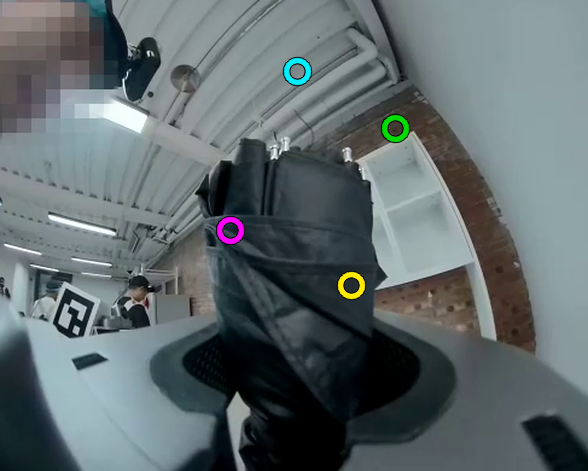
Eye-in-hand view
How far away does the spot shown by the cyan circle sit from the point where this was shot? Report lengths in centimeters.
~116.6 centimeters.
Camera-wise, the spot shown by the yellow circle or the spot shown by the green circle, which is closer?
The spot shown by the yellow circle.
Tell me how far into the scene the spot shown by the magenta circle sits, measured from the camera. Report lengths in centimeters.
~5.9 centimeters.
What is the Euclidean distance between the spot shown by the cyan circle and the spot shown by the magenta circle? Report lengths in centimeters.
~174.0 centimeters.
